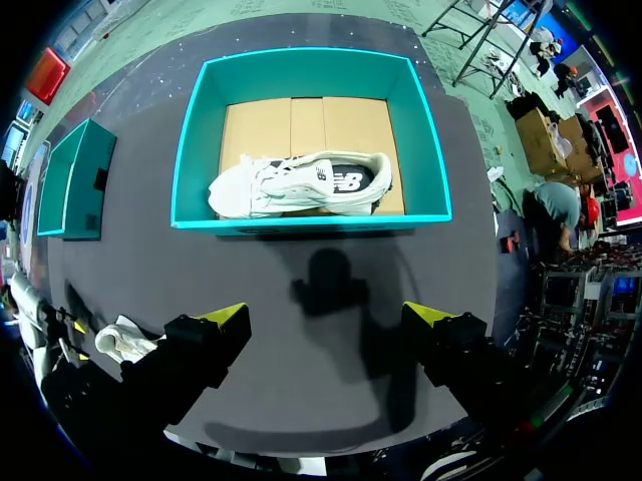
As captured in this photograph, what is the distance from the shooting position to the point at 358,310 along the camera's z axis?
0.365 metres

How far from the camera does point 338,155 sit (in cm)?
29.5

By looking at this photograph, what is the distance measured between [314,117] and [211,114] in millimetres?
203

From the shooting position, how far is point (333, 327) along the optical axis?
359 mm

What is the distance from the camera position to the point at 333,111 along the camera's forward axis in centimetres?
38.9

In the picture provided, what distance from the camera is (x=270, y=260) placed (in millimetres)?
361

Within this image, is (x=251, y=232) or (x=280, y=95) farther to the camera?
(x=280, y=95)

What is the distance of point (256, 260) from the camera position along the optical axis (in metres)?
0.359

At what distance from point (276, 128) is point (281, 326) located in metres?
0.375

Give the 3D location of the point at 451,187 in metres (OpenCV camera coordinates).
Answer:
(0.279, -0.095, 0.405)

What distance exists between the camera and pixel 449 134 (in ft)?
1.376

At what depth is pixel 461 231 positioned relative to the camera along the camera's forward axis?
0.398 metres

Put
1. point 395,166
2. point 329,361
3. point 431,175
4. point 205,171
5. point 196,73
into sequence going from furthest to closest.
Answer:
point 196,73, point 395,166, point 329,361, point 205,171, point 431,175

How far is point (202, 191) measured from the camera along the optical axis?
0.983 feet

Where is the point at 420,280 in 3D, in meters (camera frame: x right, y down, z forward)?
(0.186, 0.097, 0.380)

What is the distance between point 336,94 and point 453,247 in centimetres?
40.8

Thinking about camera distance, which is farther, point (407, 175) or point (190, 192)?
point (407, 175)

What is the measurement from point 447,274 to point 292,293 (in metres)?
0.315

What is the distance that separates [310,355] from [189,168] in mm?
377

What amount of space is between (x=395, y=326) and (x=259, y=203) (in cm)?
33.0

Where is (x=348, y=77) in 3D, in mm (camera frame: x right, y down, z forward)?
(44, -296, 332)

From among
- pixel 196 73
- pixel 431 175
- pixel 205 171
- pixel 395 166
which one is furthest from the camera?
pixel 196 73

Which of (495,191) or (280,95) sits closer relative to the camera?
(280,95)
